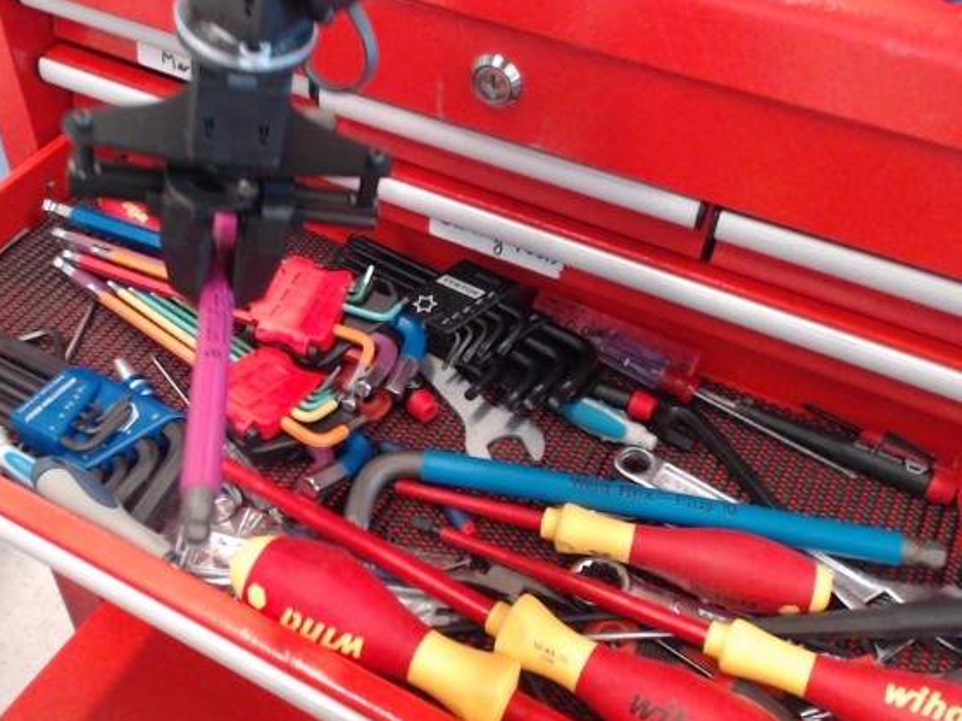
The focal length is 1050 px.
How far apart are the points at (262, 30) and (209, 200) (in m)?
0.077
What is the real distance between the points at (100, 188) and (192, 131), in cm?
4.3
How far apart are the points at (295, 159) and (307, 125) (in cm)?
1.8
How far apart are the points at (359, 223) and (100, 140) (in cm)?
8.7
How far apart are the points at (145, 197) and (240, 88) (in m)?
0.059
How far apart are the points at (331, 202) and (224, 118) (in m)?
0.052
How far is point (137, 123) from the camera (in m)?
0.323
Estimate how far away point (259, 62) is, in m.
0.283
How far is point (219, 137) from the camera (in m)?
0.313
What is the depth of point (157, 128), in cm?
32.3
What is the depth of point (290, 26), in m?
0.286
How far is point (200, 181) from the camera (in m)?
0.339
